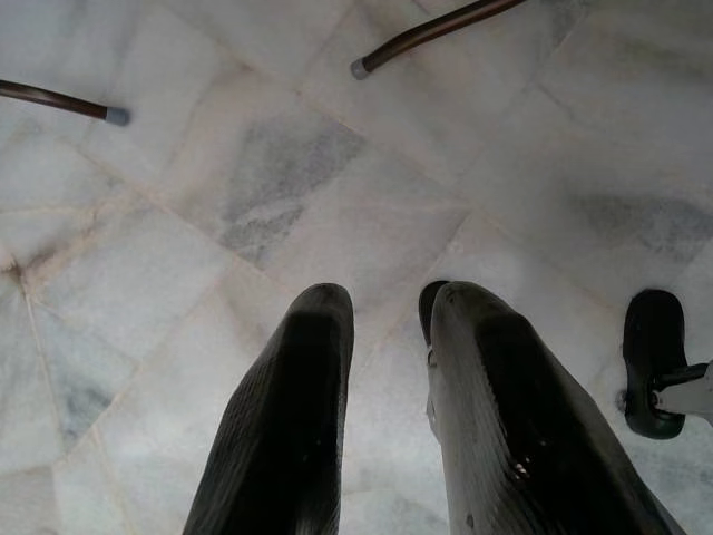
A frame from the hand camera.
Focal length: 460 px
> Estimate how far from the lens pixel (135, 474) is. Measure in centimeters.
69.5 cm
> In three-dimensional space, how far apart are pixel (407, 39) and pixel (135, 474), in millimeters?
747 mm
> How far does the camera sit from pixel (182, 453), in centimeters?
68.7 cm
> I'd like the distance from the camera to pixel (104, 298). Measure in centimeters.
70.7 cm
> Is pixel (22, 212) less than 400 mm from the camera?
nope
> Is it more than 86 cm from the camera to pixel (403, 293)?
nope
